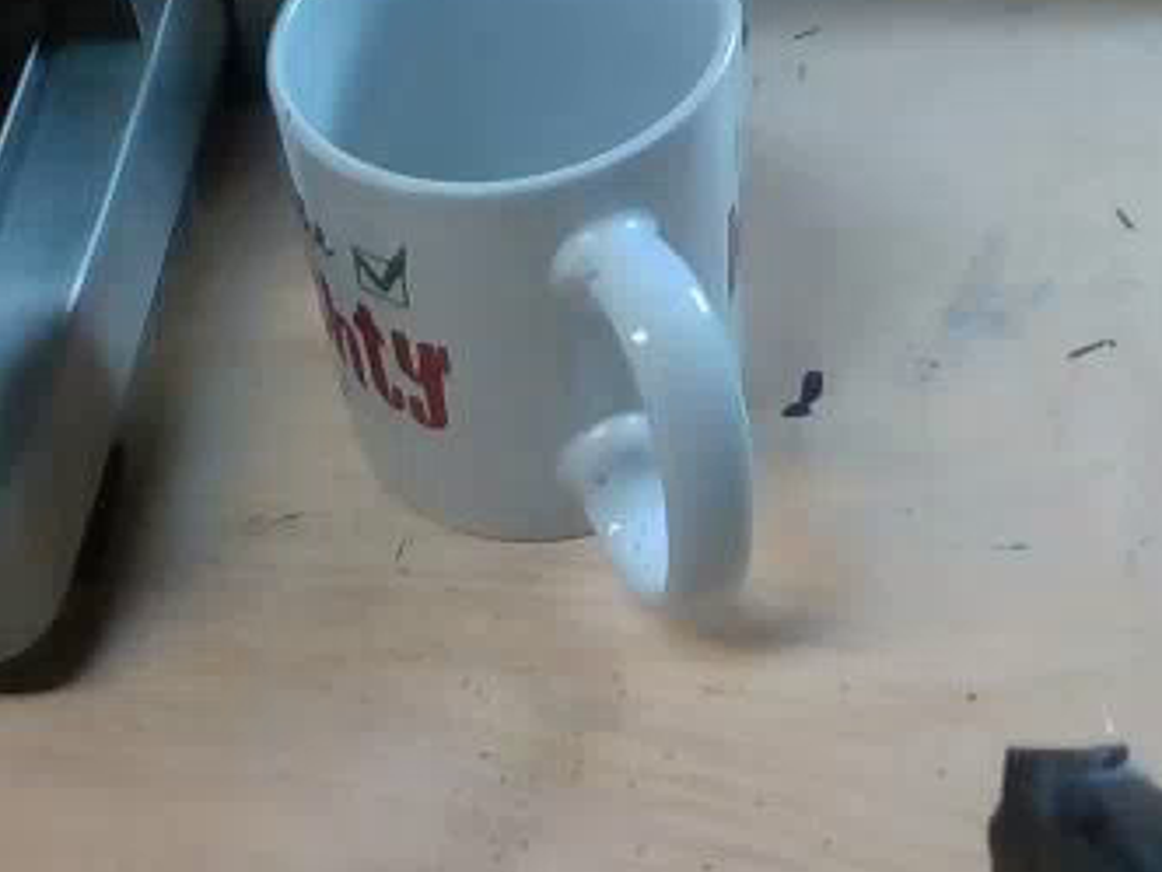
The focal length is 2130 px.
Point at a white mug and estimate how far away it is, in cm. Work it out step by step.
Pixel: (505, 68)
Opposite edges: (311, 245), (738, 241)
Size in the image = sqrt((738 - 311)^2 + (245 - 241)^2) = 427 px
Actual size ≈ 7.6 cm
Distance = focal length * actual size / size in the image = 2130 * 7.6 / 427 = 37.9 cm
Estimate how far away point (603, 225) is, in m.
0.351
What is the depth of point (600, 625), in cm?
40.2
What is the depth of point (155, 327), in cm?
46.8
